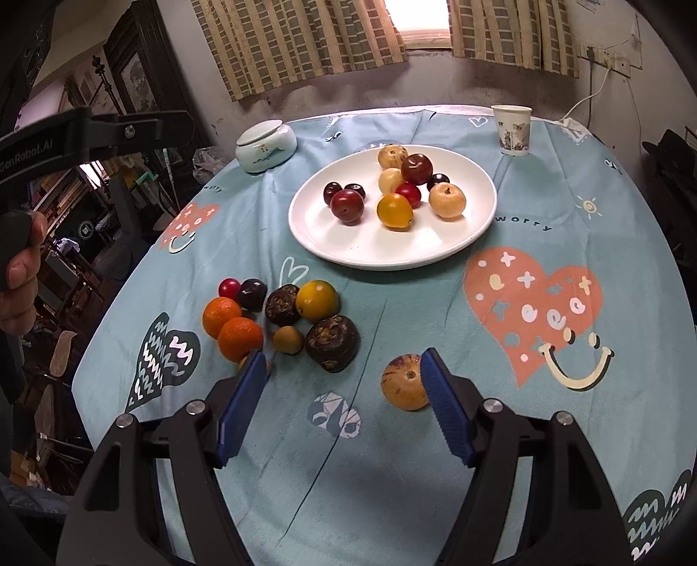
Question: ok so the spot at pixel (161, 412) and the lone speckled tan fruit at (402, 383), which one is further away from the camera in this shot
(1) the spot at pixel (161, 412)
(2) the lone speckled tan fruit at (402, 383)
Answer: (1) the spot at pixel (161, 412)

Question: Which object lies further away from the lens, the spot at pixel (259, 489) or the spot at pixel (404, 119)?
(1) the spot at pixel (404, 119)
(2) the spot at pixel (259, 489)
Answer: (1) the spot at pixel (404, 119)

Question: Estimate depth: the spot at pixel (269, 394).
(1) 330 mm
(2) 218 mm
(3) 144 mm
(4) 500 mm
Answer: (2) 218 mm

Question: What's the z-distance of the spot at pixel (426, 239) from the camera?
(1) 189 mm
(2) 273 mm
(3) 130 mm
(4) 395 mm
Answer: (2) 273 mm

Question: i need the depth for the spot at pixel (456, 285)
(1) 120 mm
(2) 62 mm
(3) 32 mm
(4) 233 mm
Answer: (4) 233 mm

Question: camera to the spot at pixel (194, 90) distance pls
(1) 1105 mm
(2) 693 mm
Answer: (1) 1105 mm

